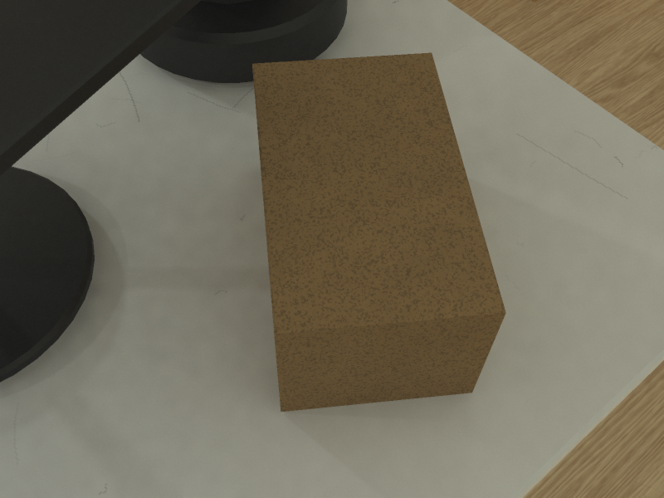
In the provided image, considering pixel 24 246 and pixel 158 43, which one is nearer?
pixel 24 246

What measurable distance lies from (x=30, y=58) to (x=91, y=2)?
3.1 centimetres

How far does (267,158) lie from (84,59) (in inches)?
3.51

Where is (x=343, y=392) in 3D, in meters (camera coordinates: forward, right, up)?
(0.304, 0.005, -0.058)

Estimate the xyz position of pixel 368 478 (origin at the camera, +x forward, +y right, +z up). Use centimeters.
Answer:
(29.9, 1.4, -9.2)

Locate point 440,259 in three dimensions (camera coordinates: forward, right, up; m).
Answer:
(0.276, 0.040, -0.004)

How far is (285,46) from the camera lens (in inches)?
16.20

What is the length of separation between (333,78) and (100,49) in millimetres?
120

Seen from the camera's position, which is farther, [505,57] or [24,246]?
[505,57]

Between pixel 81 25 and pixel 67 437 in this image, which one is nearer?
pixel 81 25

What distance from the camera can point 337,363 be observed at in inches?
11.12

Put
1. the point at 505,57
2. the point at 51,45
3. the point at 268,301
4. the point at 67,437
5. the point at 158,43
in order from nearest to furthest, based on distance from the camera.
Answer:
the point at 51,45 → the point at 67,437 → the point at 268,301 → the point at 158,43 → the point at 505,57

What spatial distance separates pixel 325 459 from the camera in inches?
11.94

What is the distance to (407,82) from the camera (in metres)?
0.330

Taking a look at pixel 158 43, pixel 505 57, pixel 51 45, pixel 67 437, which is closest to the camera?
pixel 51 45

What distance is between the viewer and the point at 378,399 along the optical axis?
31.5cm

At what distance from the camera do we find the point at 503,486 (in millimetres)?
298

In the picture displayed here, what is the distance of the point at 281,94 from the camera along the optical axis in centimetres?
32.4

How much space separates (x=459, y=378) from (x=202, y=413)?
0.353 ft

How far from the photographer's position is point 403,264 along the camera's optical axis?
275mm

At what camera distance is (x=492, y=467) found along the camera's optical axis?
0.993 ft

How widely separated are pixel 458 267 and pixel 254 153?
0.528 ft

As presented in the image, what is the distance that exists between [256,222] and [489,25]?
171.8 centimetres
